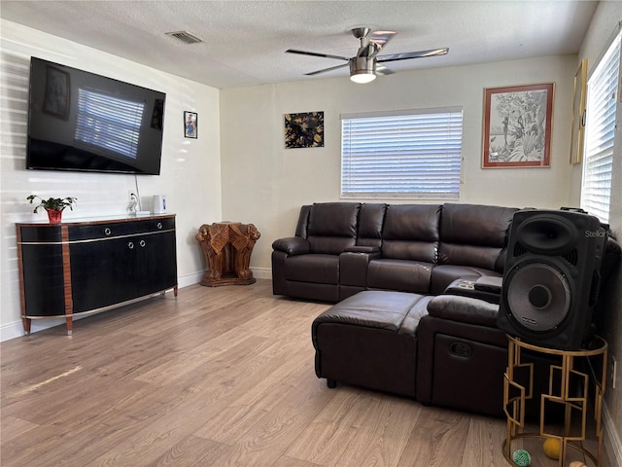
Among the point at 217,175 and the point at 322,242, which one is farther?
the point at 217,175

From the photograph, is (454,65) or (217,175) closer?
(454,65)

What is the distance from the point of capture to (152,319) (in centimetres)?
404

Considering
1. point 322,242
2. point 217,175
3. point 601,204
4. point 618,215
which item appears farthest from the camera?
point 217,175

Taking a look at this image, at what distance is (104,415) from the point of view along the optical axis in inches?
92.0

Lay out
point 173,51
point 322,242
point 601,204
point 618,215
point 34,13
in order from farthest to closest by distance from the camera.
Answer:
1. point 322,242
2. point 173,51
3. point 34,13
4. point 601,204
5. point 618,215

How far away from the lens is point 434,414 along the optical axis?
232 centimetres

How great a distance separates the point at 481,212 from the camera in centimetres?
436

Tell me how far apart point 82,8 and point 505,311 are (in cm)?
348

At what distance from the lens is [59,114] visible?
3680 millimetres

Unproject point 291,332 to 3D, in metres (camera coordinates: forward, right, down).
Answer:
(3.68, -0.17, 0.84)

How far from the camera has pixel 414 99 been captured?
5012mm

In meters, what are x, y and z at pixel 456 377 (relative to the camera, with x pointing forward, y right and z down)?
(2.26, 0.76, 0.75)

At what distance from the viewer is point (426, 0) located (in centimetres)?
304

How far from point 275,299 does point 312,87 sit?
2.71 metres

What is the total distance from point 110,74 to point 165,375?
315cm

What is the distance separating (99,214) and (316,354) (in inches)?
111

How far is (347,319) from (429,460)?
2.79 feet

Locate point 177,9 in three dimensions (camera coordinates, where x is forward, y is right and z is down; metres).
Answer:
(3.19, -0.99, -1.65)

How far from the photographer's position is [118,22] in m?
3.46

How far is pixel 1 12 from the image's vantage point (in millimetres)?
3279

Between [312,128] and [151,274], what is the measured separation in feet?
8.79

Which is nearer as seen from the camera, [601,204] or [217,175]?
[601,204]
